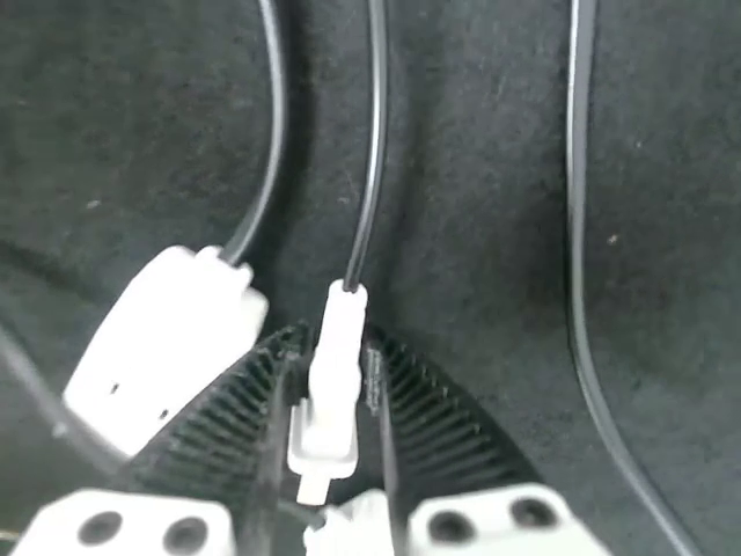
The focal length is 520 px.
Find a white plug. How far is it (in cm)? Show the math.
Location: (189, 315)
Edge pixels: (84, 421), (237, 267)
Span in the image = √((237 − 84)² + (421 − 267)²) = 217 px
True span ≈ 4.7 cm
Distance = focal length × true span ÷ span in the image = 520 × 4.7 ÷ 217 = 11.3 cm
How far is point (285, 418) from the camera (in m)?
0.11
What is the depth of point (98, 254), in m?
0.12
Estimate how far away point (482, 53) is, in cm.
9.7
